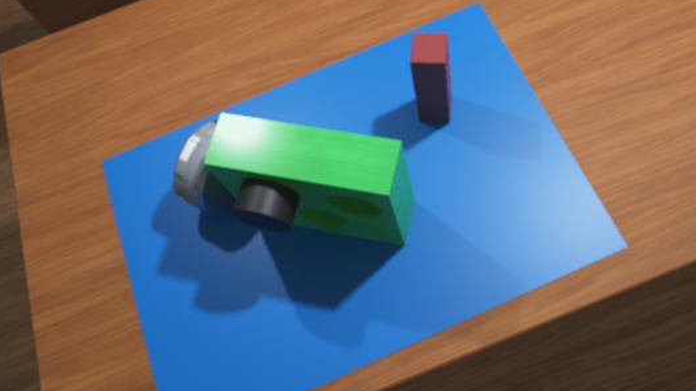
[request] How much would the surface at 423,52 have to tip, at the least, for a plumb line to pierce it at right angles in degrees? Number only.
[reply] 0
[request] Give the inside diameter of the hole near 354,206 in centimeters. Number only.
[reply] 5
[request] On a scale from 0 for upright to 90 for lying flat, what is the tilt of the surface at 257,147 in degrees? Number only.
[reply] 90
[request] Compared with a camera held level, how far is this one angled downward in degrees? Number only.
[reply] 67
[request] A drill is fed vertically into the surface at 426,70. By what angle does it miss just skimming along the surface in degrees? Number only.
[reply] 0
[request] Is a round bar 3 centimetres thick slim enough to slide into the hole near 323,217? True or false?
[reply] True
